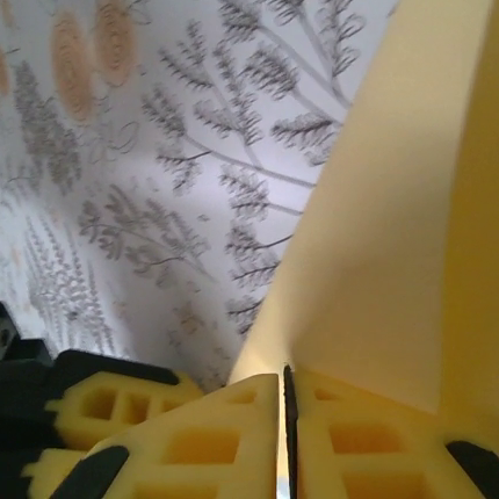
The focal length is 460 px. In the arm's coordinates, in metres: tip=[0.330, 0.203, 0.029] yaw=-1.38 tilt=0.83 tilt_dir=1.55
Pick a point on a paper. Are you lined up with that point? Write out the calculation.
Paper: at (462, 231)
Going straight down, the gripper lands at: (344, 356)
Offset right in the image ≈ 0.032 m
Offset up in the image ≈ 0.042 m
Image right, in the arm's axes = (cos(yaw), sin(yaw)) = (cos(-1.38), sin(-1.38)) = (0.190, -0.982)
Image up, in the arm's axes = (-sin(yaw), cos(yaw)) = (0.982, 0.190)
Move = offset right · image right + offset up · image up = 0.032 · (0.190, -0.982) + 0.042 · (0.982, 0.190) = (0.047, -0.023) m
Target = tip + move = (0.330, 0.203) + (0.047, -0.023) = (0.377, 0.180) m
Distance to move = √(0.047² + (-0.023)²) = 0.052 m
Lined up (within 0.02 m)? 0.052 ≥ 0.02, so no
